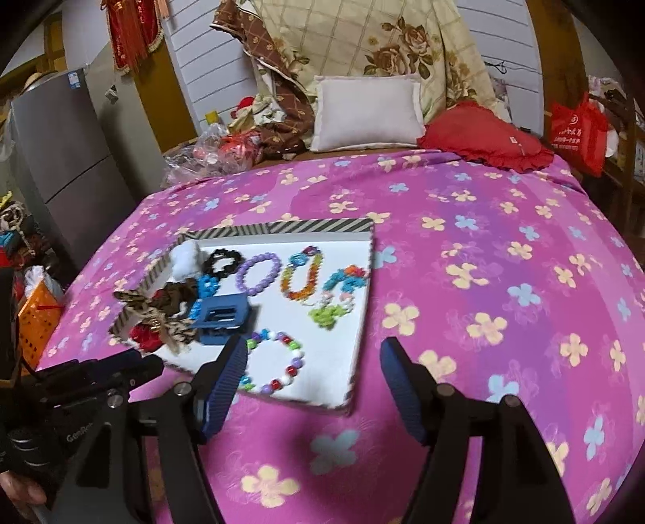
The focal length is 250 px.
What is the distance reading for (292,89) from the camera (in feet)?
2.454

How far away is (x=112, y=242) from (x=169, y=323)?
62.7 centimetres

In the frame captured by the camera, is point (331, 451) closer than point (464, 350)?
Yes

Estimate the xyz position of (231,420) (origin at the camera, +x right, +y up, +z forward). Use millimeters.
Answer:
(-71, -129, 186)

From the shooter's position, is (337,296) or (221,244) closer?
(337,296)

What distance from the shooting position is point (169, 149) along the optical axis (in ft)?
3.852

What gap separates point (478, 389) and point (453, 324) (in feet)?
0.228

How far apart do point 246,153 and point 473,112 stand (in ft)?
2.672

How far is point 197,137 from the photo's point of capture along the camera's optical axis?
1.101 metres

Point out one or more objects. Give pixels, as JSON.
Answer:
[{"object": "purple bead bracelet", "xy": [258, 274]}, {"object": "shallow striped-rim tray", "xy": [358, 323]}, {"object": "grey fridge", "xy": [69, 161]}, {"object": "multicolour bead bracelet", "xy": [274, 363]}]

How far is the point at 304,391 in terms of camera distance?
195 mm

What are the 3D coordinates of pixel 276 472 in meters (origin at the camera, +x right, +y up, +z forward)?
(-0.027, -0.152, 0.146)

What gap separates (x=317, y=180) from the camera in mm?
497

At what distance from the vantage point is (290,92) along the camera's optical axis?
753mm

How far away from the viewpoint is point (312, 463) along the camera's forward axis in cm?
14.8

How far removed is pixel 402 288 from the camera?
25.1cm

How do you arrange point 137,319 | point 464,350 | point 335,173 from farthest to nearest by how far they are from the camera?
point 335,173 > point 137,319 > point 464,350
